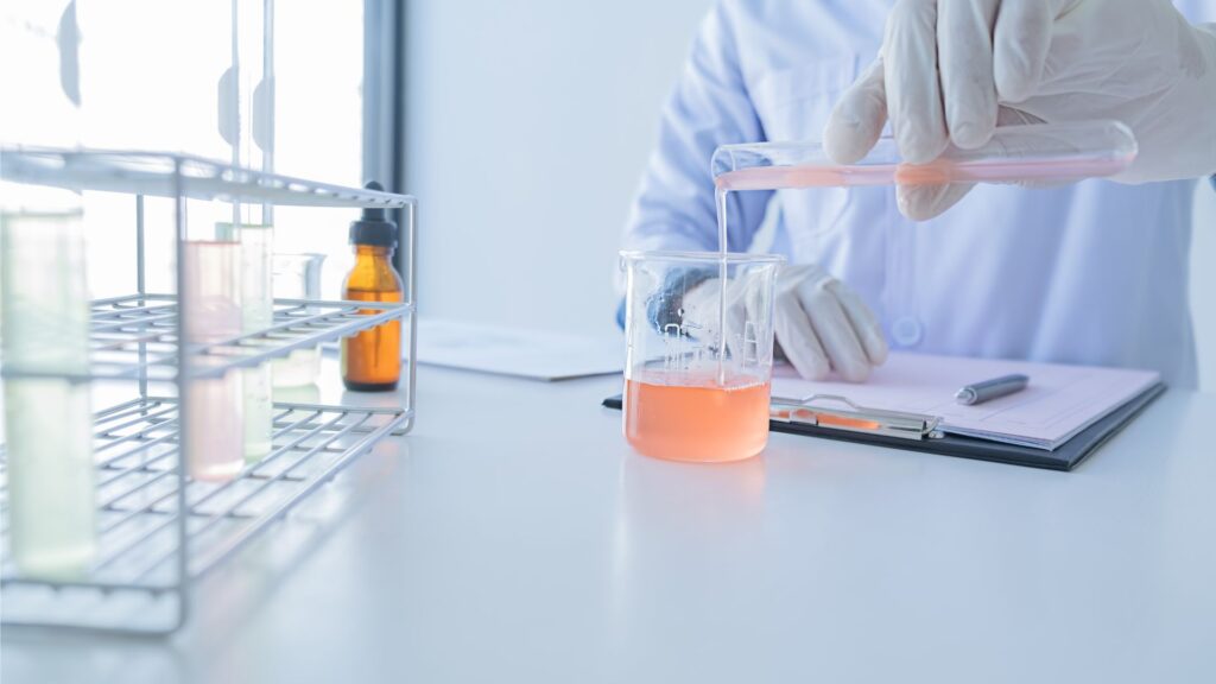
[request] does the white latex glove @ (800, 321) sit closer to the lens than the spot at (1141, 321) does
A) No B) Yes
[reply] B) Yes
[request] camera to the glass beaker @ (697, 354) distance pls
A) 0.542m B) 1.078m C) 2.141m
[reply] A) 0.542m
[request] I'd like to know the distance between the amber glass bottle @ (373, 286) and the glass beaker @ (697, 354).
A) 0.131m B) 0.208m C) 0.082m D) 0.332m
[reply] B) 0.208m
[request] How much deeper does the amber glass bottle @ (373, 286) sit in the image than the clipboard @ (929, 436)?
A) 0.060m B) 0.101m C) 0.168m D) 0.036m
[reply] B) 0.101m
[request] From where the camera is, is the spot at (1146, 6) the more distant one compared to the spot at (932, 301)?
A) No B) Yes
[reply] A) No
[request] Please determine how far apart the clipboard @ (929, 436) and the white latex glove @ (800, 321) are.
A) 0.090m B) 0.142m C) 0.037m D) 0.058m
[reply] B) 0.142m
